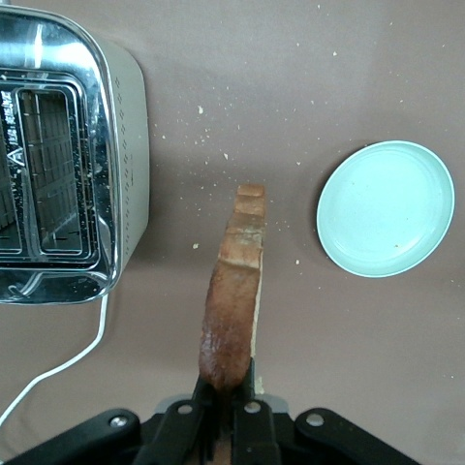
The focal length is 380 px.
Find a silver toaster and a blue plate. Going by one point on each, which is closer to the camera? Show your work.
Silver toaster: pixel (45, 135), depth ≈ 32.0 cm
Blue plate: pixel (387, 202), depth ≈ 53.5 cm
Compare the depths: 32.0 < 53.5
Closer to the camera: silver toaster
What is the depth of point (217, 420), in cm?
13.1
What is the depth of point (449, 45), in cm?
47.5
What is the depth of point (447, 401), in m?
0.693
